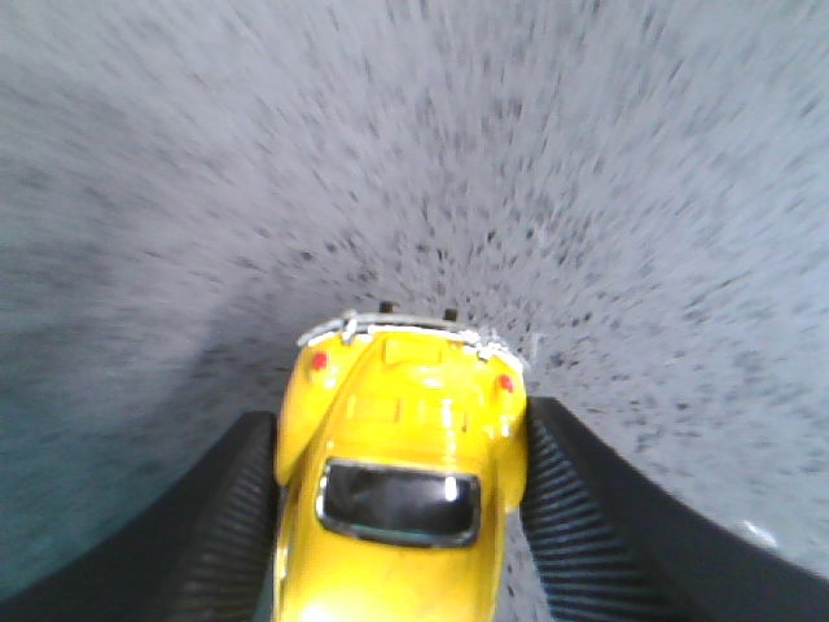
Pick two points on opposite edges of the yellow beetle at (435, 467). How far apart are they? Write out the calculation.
True size ~ 4.4 cm
Opposite edges: (275, 466), (525, 468)
Size in pixels = sqrt((525 - 275)**2 + (468 - 466)**2) = 250 px
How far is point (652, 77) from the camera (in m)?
0.162
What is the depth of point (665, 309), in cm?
16.6
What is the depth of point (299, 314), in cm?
18.0
